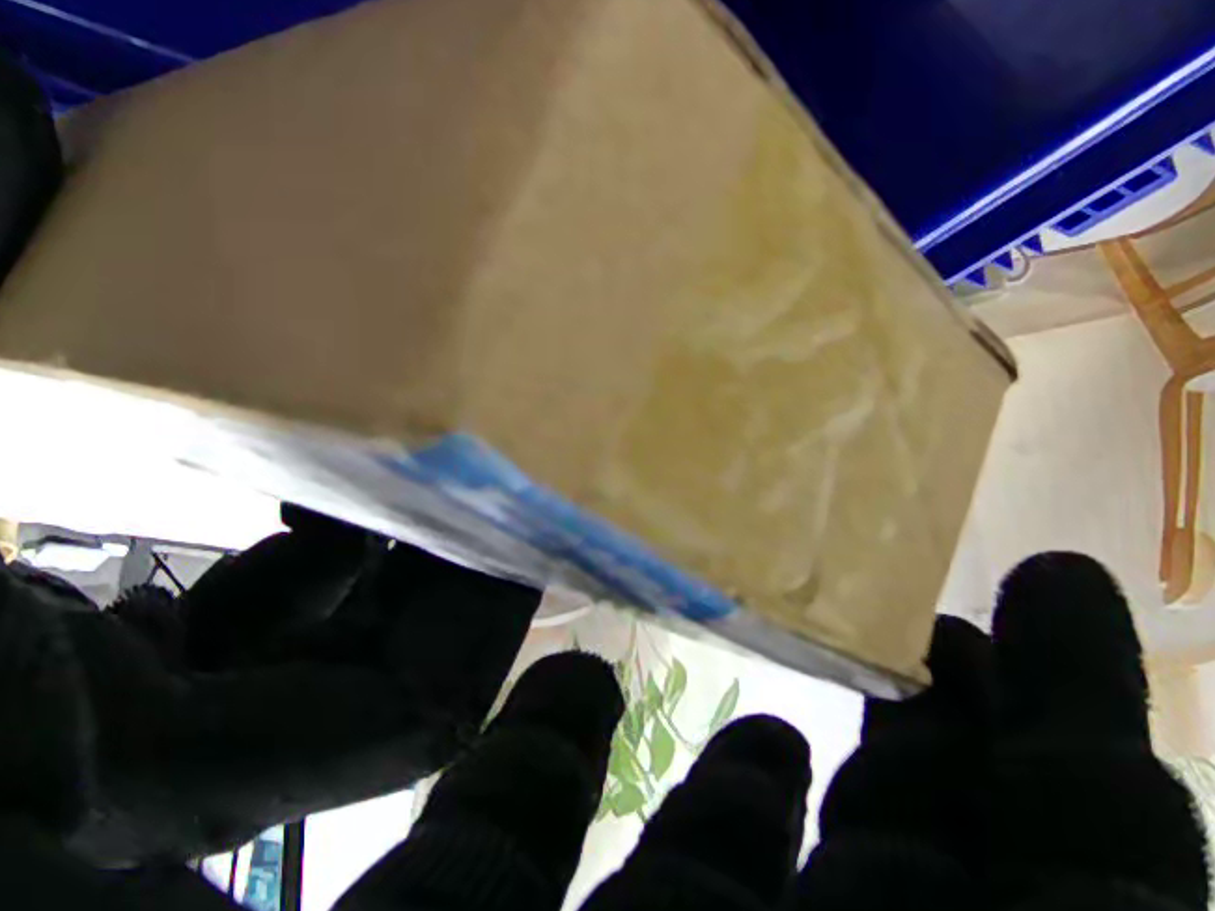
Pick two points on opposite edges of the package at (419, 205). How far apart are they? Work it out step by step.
True span ≈ 13.3 cm
Endpoints: (96, 104), (1003, 389)
Span in pixels = √((1003 - 96)² + (389 - 104)²) = 951 px
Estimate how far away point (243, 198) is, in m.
0.11
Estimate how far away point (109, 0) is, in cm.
21.1
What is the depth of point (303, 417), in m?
0.08
